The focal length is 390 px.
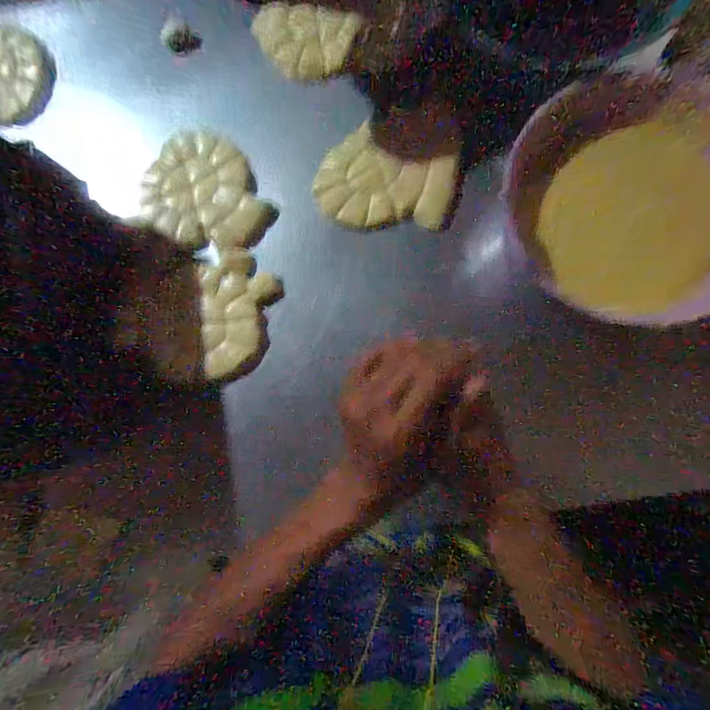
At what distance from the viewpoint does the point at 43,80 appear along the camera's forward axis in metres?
0.609

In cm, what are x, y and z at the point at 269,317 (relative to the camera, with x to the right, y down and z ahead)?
(-12.2, -5.3, 55.8)

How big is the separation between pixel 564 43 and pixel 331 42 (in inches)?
12.34

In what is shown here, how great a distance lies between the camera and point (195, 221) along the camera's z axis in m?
0.560

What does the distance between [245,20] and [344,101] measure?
206mm

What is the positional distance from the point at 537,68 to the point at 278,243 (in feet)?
1.280

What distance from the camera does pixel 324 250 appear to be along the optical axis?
560 mm

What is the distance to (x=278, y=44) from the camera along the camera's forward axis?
580 mm

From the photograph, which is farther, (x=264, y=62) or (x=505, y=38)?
(x=264, y=62)

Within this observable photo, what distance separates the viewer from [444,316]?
1.771 ft

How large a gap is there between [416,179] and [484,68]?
150 millimetres

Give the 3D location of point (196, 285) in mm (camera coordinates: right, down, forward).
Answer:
(-222, -97, 544)

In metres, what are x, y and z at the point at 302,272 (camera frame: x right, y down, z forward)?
(-0.076, -0.119, 0.560)

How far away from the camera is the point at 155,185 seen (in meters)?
0.563

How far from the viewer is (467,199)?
52.6 centimetres

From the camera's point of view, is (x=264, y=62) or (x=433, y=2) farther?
(x=264, y=62)

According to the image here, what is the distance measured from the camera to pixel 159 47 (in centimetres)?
60.5

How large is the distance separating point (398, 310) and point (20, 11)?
75.4cm

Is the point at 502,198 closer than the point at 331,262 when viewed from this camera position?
Yes

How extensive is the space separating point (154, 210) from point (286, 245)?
19.4 centimetres

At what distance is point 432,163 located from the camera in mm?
532
